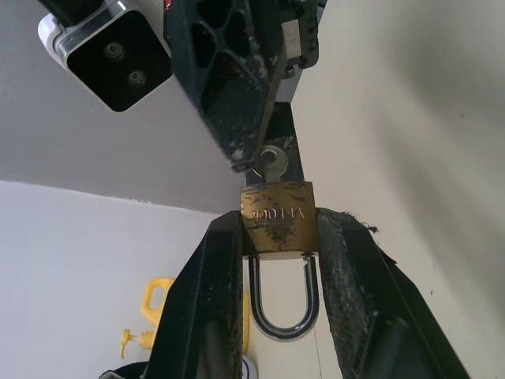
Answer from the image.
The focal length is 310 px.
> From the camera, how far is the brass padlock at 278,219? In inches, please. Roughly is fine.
It's roughly 4 in from the lens.
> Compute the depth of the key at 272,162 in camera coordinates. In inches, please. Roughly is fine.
Maybe 4 in.
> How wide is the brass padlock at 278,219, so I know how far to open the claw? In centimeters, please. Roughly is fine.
Approximately 2 cm.
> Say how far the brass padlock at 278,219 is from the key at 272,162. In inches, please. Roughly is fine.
1 in or so.
